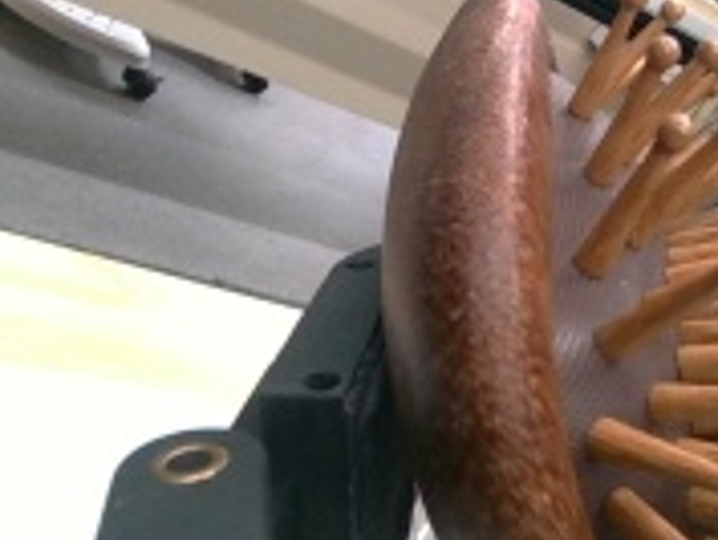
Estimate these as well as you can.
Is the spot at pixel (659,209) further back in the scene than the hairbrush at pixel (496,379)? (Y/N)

Y

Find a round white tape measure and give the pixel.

No round white tape measure in this image

